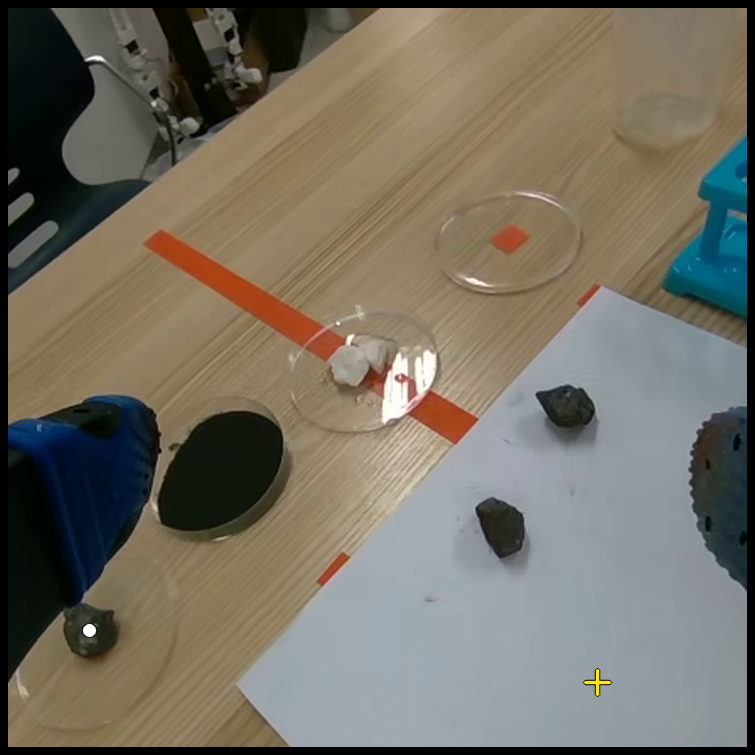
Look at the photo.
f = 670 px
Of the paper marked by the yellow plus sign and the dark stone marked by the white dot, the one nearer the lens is the paper.
